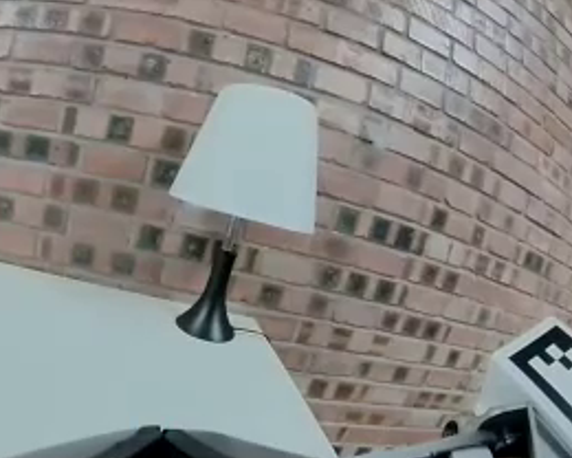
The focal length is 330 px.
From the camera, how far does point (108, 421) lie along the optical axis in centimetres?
23.5

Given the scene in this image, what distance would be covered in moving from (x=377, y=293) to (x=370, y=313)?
46 mm

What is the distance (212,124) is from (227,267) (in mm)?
214

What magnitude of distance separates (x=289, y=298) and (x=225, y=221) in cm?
20.5

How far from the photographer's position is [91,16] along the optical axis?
1.591 feet

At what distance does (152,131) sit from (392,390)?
2.673ft

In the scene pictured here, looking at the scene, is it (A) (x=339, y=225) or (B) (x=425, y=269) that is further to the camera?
(B) (x=425, y=269)

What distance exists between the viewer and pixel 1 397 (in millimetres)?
193

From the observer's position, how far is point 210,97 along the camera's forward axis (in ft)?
1.90

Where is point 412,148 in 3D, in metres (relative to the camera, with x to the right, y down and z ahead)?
(0.270, -0.168, 0.734)

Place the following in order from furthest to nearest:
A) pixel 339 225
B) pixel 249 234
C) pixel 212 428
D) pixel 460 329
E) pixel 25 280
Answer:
pixel 460 329 > pixel 339 225 > pixel 249 234 > pixel 25 280 > pixel 212 428

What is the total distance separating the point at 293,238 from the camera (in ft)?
2.18

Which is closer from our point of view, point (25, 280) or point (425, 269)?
point (25, 280)

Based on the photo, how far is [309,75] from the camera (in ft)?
2.09

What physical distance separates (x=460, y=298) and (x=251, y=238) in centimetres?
56.7

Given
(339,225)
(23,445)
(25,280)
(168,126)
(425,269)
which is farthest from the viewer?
(425,269)

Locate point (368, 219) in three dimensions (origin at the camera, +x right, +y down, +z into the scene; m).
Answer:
(0.168, -0.021, 0.715)

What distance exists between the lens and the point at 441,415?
0.91 m

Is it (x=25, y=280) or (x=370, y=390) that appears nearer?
(x=25, y=280)

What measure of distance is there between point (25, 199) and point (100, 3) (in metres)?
0.39

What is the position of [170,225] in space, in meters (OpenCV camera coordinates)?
(-0.206, -0.009, 0.579)

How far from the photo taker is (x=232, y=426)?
30.3 centimetres

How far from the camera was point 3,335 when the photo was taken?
277 mm
